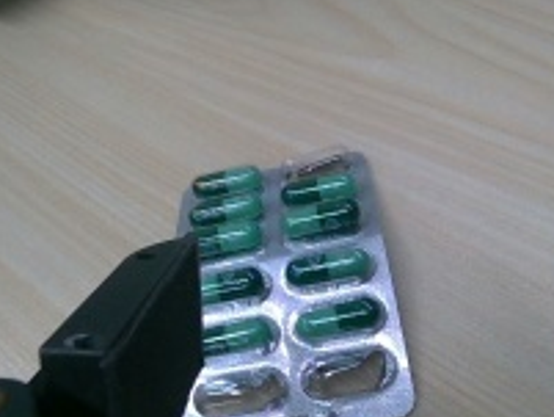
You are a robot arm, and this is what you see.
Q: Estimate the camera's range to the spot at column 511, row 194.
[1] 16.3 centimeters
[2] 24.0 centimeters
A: [1] 16.3 centimeters
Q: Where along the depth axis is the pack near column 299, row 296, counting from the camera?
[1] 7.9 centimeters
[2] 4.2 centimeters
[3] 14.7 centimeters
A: [3] 14.7 centimeters
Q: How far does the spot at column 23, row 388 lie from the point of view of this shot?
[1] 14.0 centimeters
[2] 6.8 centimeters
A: [2] 6.8 centimeters
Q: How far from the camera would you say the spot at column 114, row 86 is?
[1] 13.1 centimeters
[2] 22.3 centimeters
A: [2] 22.3 centimeters
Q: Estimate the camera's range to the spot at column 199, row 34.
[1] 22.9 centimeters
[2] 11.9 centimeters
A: [1] 22.9 centimeters
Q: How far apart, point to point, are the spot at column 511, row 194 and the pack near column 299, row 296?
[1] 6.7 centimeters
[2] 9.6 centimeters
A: [1] 6.7 centimeters
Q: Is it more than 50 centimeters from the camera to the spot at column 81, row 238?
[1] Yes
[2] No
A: [2] No
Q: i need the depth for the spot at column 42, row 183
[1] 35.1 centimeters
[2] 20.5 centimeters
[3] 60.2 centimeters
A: [2] 20.5 centimeters
